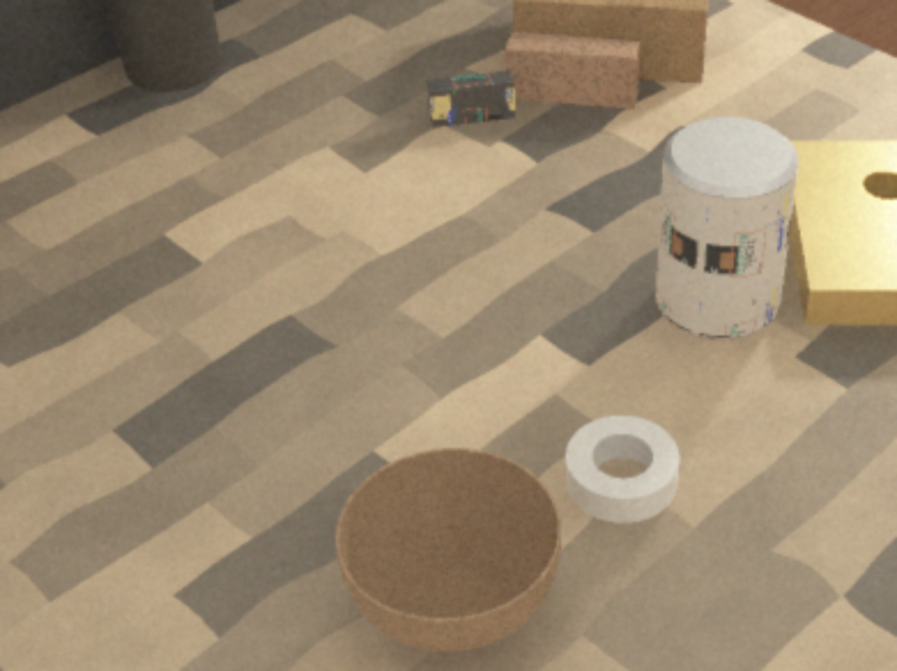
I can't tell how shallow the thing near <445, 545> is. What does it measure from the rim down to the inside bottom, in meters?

0.054 m

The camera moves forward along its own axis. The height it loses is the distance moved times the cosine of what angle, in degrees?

48°

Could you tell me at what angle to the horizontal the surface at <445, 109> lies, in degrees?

89°

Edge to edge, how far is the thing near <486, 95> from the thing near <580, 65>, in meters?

0.009 m

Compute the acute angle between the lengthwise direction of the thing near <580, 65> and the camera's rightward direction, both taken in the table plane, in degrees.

12°

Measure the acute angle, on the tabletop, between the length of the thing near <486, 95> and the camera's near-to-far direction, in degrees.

84°

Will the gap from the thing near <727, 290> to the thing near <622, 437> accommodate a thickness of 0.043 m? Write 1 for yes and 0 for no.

1

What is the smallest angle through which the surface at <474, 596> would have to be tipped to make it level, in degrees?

0°

